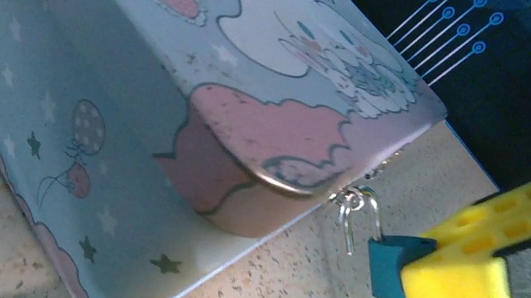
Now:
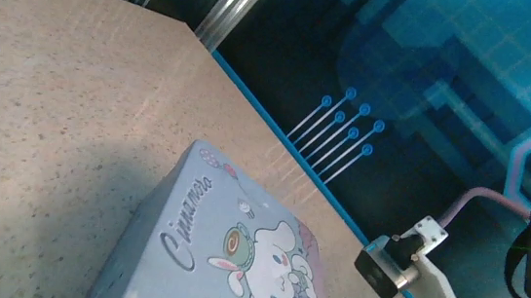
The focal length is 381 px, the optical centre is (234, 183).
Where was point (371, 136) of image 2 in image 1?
[485, 31]
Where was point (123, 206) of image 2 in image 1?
hidden
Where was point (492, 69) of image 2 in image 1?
out of view
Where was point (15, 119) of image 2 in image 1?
out of view
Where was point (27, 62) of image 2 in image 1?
out of view
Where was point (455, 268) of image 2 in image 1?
out of view
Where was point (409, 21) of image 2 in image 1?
out of view
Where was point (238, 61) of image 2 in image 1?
out of view
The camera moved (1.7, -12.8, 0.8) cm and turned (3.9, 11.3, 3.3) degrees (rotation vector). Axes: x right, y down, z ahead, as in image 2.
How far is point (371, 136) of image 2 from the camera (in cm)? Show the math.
In image 1: (485, 31)
Lens distortion: small
Corrected for the turn = (485, 31) rotated by (-3.9, -11.3, -3.3) degrees = (377, 63)
Shift in y = 63 − 136 = -73 px
Pixels from centre = 63 − 183 = -120 px
Depth = (focal length × move down − pixels from centre × move ahead) / shift = (381 × (-12.8) − (-120) × 0.8) / (-73) = (-4876.8 − (-96)) / (-73) = -4780.8 / (-73) = 65.5 cm
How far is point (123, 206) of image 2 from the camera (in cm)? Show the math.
In image 1: hidden, so can't triangulate
Depth by eye ≈ 29.0 cm
